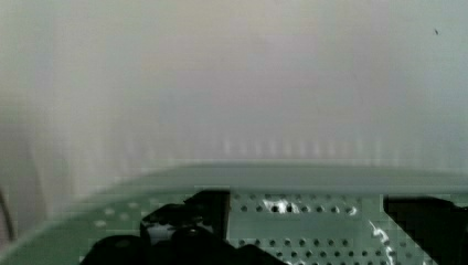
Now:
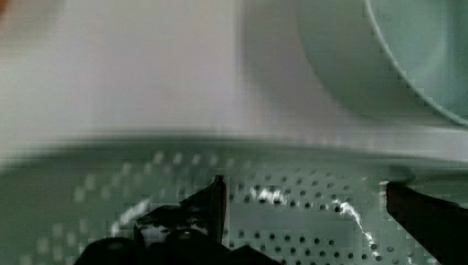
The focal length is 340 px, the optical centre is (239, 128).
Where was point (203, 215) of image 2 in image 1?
on the gripper
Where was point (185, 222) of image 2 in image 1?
on the gripper
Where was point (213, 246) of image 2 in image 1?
on the gripper
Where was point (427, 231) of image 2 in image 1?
on the gripper
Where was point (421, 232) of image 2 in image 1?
on the gripper
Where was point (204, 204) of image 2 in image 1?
on the gripper
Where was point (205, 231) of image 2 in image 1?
on the gripper
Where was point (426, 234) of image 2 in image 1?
on the gripper
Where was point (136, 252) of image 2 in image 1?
on the gripper
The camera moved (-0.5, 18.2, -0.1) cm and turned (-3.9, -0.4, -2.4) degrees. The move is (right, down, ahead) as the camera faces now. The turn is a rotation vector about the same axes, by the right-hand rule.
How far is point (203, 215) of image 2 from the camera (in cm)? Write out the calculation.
Match in image 1: it moves with the camera, so can't triangulate
Depth ~ 11.8 cm
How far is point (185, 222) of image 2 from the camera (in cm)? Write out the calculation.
Match in image 1: it moves with the camera, so can't triangulate
Depth ~ 11.3 cm
